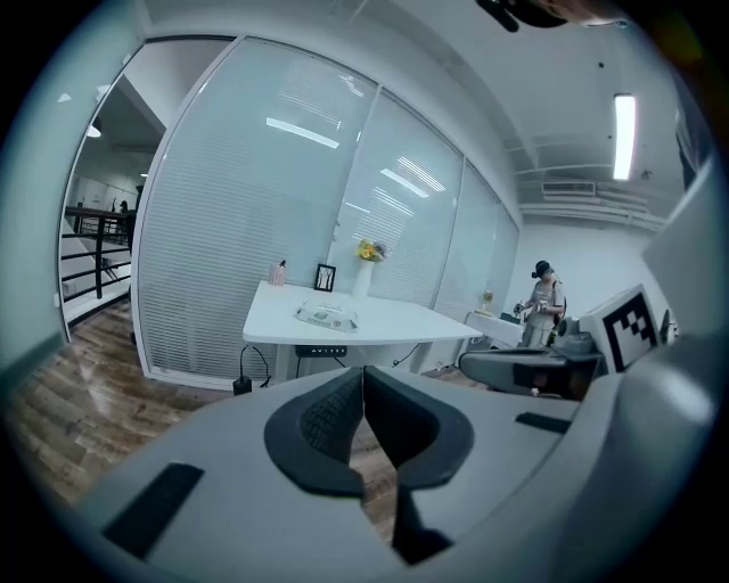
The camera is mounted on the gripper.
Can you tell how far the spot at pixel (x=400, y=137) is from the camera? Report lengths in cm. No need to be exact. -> Approximately 104 cm.
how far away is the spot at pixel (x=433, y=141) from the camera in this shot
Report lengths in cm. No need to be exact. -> I'd say 119 cm.
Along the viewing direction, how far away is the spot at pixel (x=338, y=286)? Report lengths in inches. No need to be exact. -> That's 42 in.
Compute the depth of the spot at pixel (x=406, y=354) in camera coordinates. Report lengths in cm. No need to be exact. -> The depth is 150 cm.
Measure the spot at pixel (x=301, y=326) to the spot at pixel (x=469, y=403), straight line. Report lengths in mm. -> Roughly 450 mm.
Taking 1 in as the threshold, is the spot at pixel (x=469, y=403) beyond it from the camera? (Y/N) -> Y
